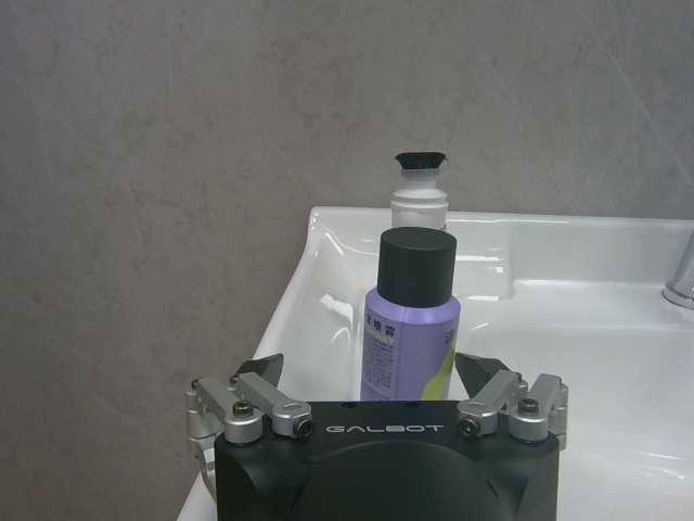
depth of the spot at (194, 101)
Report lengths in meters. 0.451 m
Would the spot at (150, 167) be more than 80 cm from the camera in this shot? no
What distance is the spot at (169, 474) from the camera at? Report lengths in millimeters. 641 mm
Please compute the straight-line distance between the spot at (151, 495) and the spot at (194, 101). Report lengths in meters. 0.591 m
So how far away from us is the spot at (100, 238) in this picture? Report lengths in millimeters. 511 mm
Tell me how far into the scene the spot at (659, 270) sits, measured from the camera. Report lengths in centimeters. 45.9 cm
